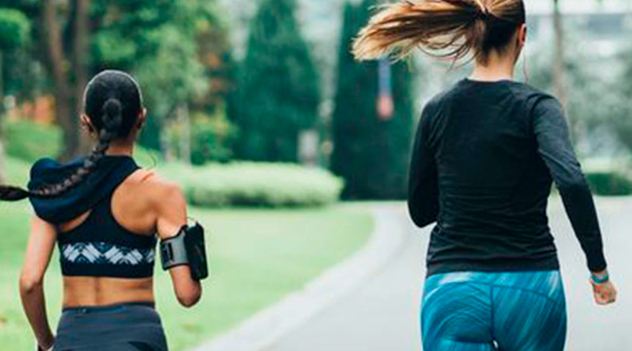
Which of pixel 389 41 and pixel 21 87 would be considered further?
pixel 21 87

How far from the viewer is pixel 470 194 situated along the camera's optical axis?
491cm

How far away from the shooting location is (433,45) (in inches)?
201

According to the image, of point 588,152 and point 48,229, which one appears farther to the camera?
point 588,152

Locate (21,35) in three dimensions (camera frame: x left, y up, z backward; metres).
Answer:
(5.28, 2.50, -30.08)

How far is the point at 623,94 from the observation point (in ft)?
232

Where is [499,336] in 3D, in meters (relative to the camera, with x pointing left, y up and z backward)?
(-0.54, -0.47, -4.93)

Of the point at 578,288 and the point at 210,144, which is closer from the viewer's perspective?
the point at 578,288

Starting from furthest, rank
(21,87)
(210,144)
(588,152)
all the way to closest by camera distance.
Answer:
(588,152) > (21,87) > (210,144)

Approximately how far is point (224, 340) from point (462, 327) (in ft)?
28.8

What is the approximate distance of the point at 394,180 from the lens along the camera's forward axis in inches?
2360

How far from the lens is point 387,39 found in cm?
511

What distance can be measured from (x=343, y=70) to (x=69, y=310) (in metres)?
55.0

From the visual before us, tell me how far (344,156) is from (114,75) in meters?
55.3

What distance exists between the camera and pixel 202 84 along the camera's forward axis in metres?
53.6

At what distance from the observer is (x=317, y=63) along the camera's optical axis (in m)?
79.9

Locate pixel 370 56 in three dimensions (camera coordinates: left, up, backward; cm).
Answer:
(-17, 38, -532)

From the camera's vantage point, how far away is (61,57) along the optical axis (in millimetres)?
42142

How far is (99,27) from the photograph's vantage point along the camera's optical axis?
43079mm

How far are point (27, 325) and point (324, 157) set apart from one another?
189 ft

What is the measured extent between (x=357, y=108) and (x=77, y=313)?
55232 millimetres

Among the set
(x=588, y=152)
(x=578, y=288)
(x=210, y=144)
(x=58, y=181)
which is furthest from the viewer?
(x=588, y=152)

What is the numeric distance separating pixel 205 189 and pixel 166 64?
957cm
